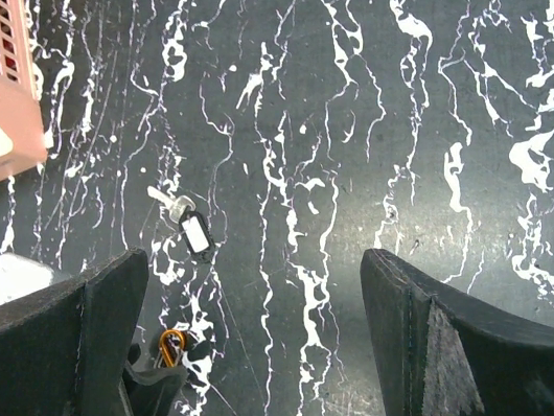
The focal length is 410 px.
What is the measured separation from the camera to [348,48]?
347 millimetres

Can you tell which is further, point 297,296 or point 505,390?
point 297,296

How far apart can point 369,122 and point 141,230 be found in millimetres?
223

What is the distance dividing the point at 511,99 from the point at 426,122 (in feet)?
0.204

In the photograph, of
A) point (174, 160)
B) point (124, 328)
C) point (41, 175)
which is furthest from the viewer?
point (41, 175)

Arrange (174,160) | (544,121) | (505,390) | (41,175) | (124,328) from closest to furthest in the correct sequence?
(505,390), (124,328), (544,121), (174,160), (41,175)

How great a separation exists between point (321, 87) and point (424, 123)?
0.297 ft

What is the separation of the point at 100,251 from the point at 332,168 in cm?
23.0

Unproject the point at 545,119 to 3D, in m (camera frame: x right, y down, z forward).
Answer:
(0.196, -0.065, 0.298)

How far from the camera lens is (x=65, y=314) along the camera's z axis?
0.286 feet

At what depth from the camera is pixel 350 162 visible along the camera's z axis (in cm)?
33.4

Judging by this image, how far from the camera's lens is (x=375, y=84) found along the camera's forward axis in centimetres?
33.7

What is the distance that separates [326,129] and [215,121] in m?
0.102

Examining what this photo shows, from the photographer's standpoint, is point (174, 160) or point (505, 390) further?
point (174, 160)

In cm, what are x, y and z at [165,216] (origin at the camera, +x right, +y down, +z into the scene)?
(-10.1, 0.8, 37.3)

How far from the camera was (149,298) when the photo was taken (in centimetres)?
36.6

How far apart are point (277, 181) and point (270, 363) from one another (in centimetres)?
14.9

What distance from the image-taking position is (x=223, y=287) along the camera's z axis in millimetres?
349

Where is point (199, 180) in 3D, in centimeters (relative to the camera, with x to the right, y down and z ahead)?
(-7.0, -2.5, 36.9)

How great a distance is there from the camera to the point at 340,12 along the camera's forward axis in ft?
1.159

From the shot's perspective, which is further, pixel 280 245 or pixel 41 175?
pixel 41 175

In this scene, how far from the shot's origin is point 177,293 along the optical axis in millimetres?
360

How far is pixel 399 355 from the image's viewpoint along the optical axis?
0.352 ft
